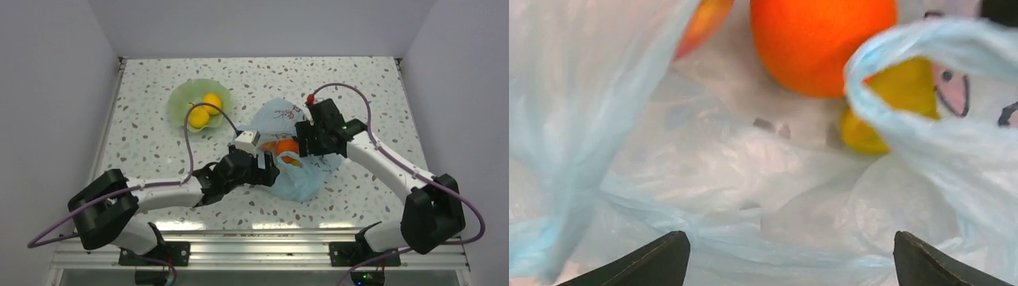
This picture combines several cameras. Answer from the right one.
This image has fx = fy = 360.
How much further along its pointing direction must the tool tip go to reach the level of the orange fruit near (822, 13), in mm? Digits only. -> 82
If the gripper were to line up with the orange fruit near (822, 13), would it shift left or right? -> right
